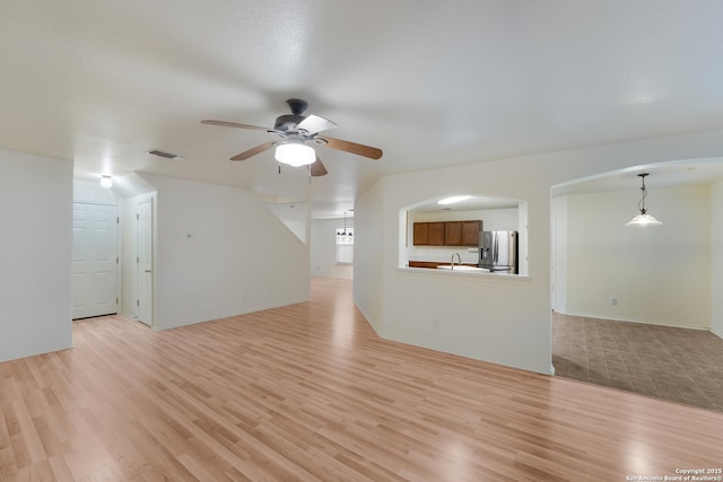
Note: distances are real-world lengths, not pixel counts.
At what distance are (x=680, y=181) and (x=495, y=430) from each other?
5365 mm

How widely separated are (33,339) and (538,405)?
583 cm

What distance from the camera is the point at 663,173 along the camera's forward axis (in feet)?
13.8

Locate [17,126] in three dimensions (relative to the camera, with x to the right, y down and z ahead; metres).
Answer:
(-3.21, -1.06, 2.73)

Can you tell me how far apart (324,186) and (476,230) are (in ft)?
14.2

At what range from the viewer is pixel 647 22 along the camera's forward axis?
52.1 inches

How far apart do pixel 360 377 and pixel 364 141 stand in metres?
2.47

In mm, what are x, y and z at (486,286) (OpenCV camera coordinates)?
(1570, 568, 3678)

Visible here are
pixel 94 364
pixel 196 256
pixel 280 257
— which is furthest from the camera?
pixel 280 257

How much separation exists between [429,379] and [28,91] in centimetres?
407

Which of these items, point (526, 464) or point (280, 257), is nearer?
point (526, 464)

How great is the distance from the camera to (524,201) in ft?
11.3

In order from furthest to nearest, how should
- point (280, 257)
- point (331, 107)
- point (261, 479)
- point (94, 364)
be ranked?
point (280, 257) → point (94, 364) → point (331, 107) → point (261, 479)

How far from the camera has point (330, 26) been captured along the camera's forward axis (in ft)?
4.56

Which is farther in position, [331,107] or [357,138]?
[357,138]

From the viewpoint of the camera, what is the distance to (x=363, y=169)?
13.5ft

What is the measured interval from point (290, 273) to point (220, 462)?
5.13 m

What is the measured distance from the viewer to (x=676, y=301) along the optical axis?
5.25 metres

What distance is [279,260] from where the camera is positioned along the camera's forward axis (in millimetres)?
6656

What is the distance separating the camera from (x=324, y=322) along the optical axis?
211 inches

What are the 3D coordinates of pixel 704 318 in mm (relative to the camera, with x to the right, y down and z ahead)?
(5935, 1349, 5062)

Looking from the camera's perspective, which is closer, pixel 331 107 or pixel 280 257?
pixel 331 107

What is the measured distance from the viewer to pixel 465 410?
251 centimetres
